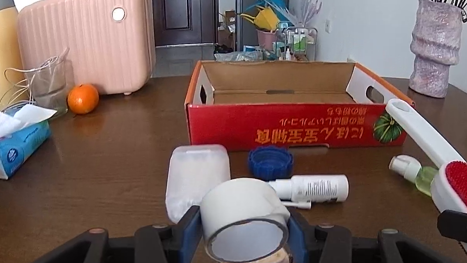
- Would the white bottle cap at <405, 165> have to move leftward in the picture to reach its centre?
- Yes.
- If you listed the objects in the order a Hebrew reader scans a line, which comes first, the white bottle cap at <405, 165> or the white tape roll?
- The white bottle cap.
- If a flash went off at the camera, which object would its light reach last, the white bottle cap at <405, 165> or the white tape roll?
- The white bottle cap.
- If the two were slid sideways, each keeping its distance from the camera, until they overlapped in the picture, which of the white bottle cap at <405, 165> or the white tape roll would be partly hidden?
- The white bottle cap.
